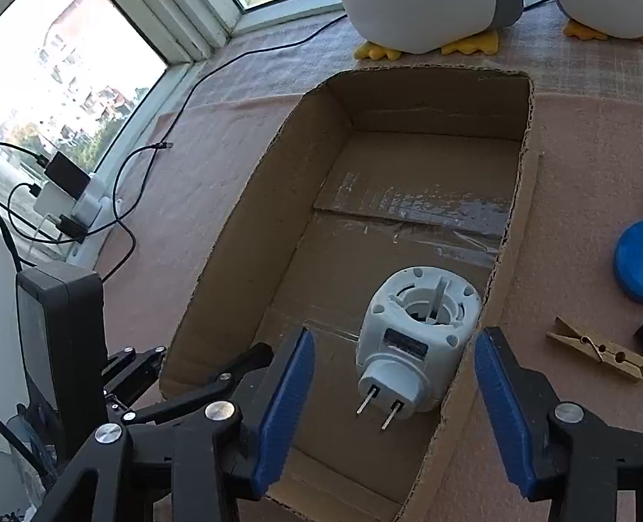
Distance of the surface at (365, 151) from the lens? 11.9 in
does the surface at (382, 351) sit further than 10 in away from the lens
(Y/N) N
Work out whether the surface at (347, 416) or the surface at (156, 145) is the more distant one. The surface at (156, 145)
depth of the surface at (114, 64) 20.9 in
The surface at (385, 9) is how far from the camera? 11.9 in
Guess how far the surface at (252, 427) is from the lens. 3.1 in
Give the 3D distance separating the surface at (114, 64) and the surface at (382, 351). 25.0 in
